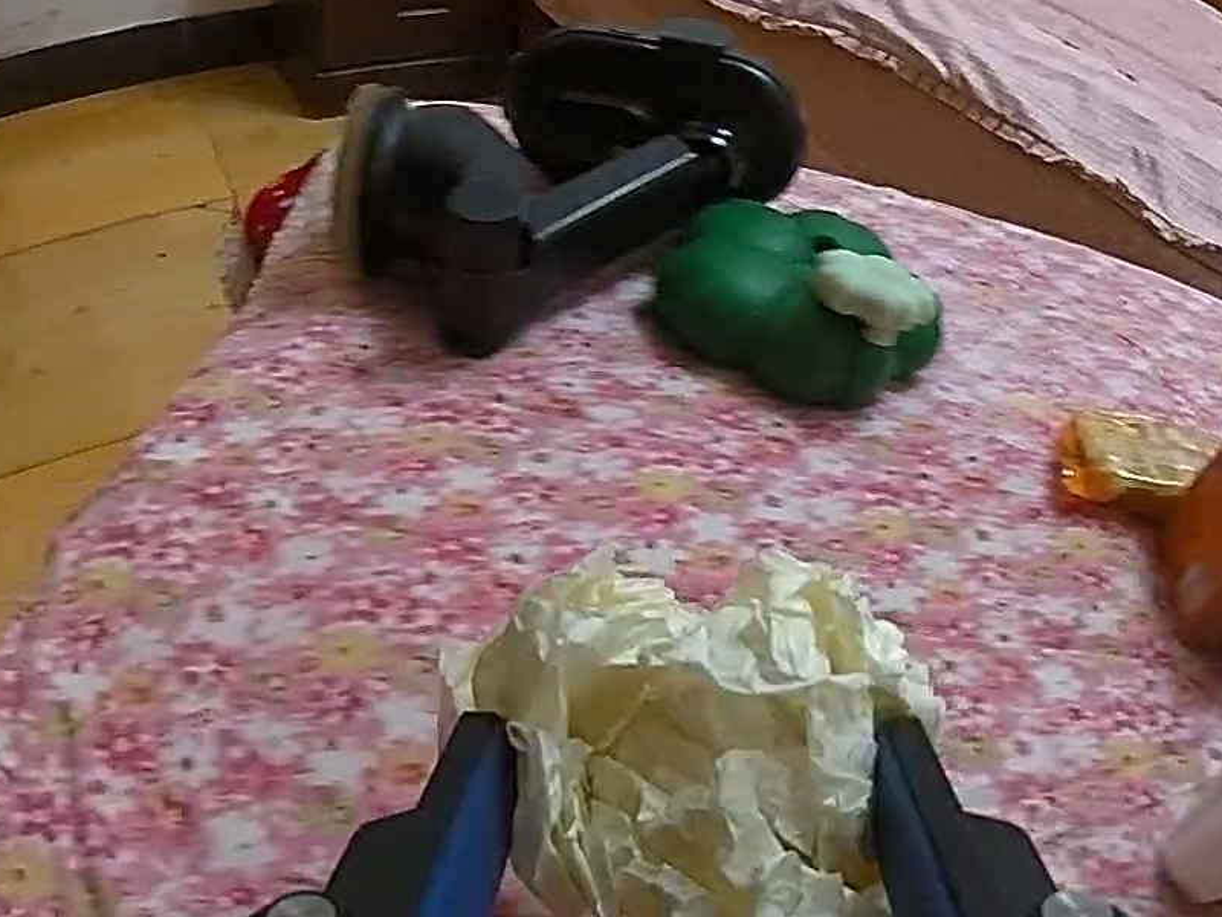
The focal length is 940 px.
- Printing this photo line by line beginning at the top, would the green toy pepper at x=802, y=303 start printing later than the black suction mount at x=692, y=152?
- yes
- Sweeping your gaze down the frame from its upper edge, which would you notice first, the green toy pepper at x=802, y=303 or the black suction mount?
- the black suction mount
